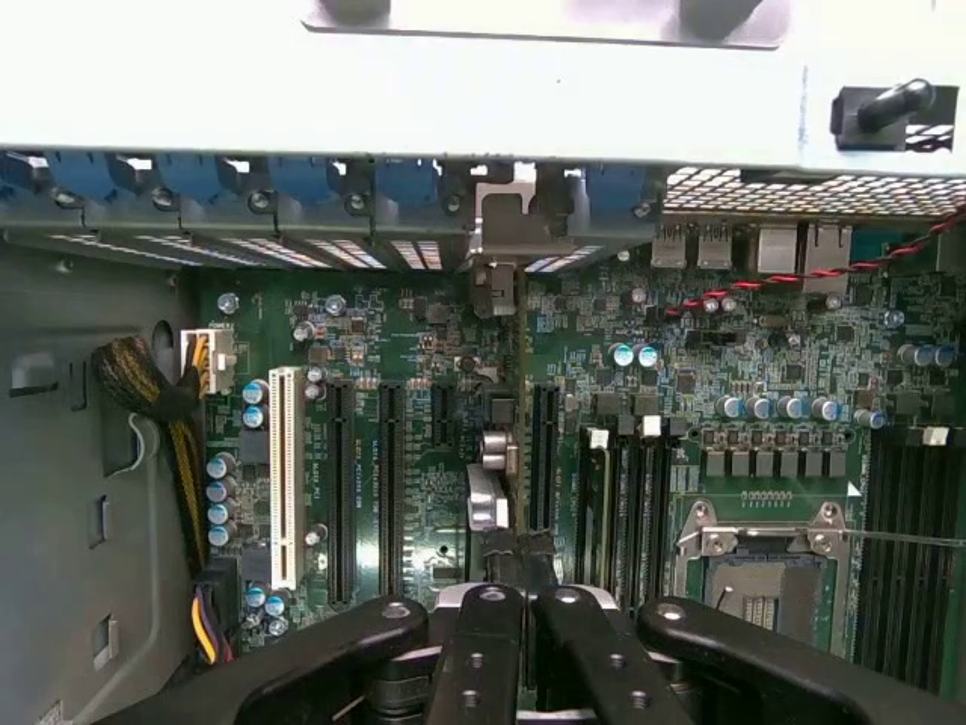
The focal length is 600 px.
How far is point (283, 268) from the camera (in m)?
0.22
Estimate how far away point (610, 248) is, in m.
0.15
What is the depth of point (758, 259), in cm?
21.3
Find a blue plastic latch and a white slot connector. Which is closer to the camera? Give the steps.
Blue plastic latch: at (101, 177), depth: about 11.4 cm
White slot connector: at (287, 381), depth: about 22.3 cm
Compare the depths: 11.4 < 22.3
Closer to the camera: blue plastic latch
